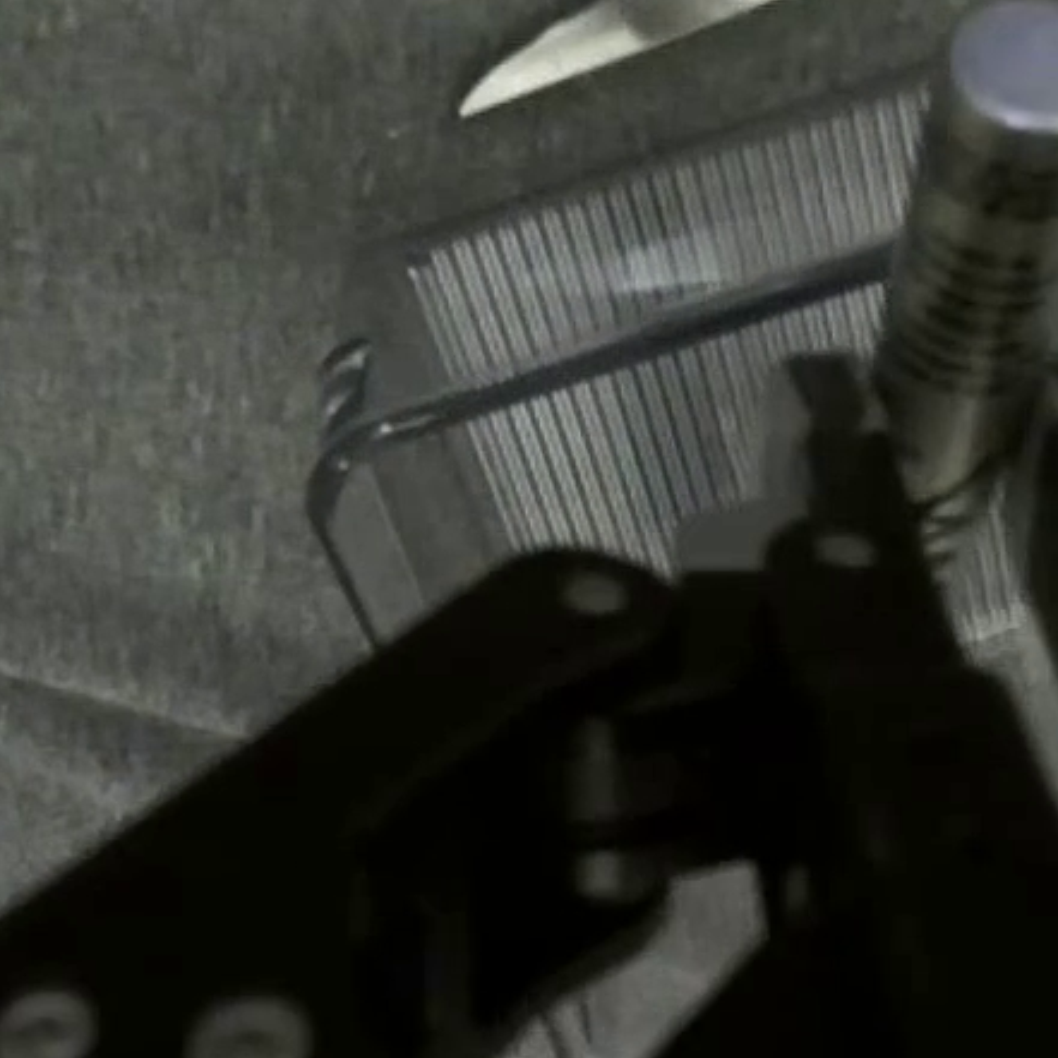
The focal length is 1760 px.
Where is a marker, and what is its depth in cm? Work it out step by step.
Pixel: (992, 245)
Opposite edges: (900, 229), (1054, 275)
Apparent size = sqrt((1054 - 900)**2 + (275 - 229)**2) = 161 px
Real size ~ 1.4 cm
Distance = focal length * real size / apparent size = 1760 * 1.4 / 161 = 15.3 cm
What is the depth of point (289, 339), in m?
0.246
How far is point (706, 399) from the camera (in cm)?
25.9
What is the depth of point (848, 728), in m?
0.099
